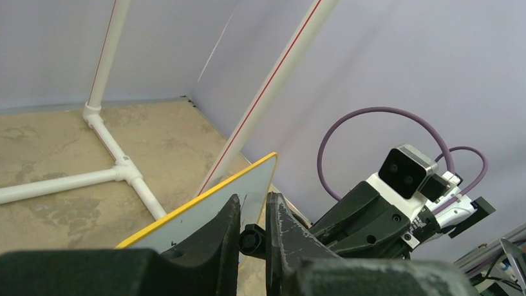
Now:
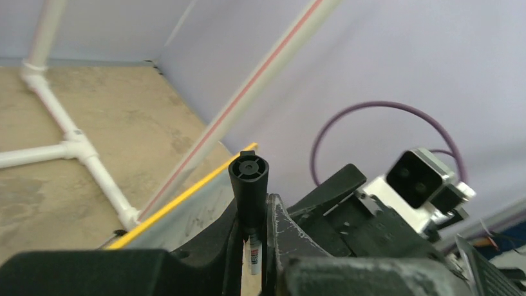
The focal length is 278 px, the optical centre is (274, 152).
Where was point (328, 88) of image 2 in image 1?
[347, 101]
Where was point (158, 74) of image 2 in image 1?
[192, 107]
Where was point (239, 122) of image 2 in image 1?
[267, 142]
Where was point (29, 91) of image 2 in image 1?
[89, 128]
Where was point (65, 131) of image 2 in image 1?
[116, 158]
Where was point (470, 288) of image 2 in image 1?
[524, 295]
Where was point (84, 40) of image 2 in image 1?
[130, 83]
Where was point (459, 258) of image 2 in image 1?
[508, 265]
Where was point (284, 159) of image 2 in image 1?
[312, 174]
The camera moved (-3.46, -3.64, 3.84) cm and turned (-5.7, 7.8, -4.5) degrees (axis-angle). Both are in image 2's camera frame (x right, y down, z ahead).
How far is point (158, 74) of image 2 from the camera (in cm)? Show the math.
In image 1: (192, 107)
Lens distortion: small
Corrected for the turn = (192, 107) rotated by (5.7, -7.8, 4.5) degrees = (152, 67)
Shift in y = 67 - 74 = -7 px, too small to triangulate
Depth by eye ≈ 89.1 cm
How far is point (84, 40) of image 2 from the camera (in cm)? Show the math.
In image 1: (130, 83)
Lens distortion: small
Corrected for the turn = (130, 83) rotated by (5.7, -7.8, 4.5) degrees = (80, 31)
Shift in y = 31 - 40 = -9 px, too small to triangulate
Depth by eye ≈ 68.0 cm
